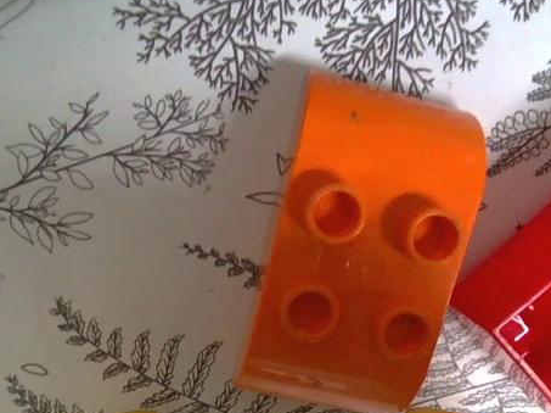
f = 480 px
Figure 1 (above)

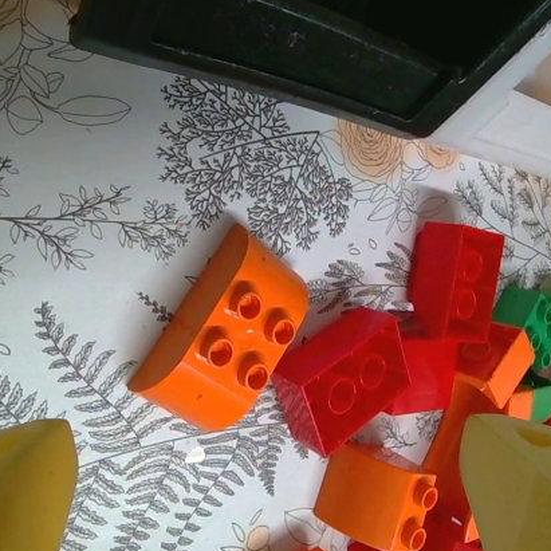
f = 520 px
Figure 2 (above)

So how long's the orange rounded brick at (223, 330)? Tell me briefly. 0.058 m or so.
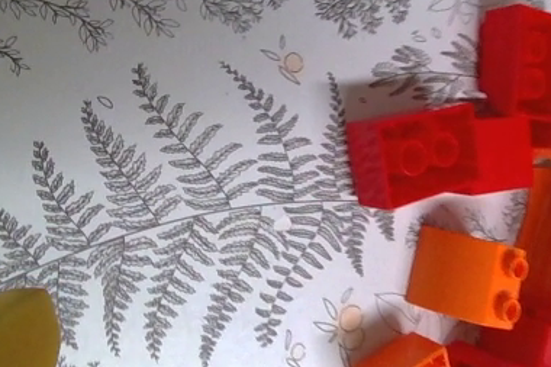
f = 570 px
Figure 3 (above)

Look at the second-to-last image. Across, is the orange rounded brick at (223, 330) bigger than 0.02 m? Yes
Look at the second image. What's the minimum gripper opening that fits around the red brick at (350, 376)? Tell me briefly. Best guess: 0.037 m.
